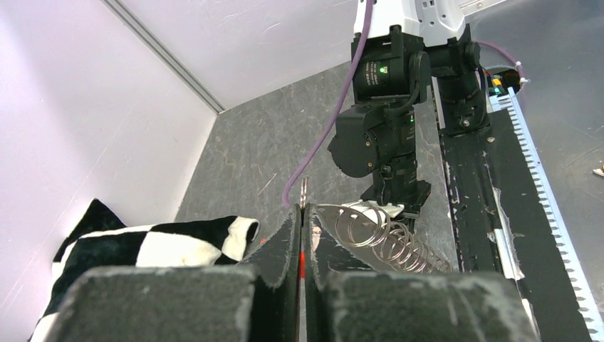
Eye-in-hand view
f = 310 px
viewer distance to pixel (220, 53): 0.949 metres
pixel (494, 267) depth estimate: 0.405 metres
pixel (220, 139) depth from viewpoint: 0.982 metres
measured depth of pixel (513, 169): 0.459 metres
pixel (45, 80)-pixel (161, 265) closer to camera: Pixel (161, 265)
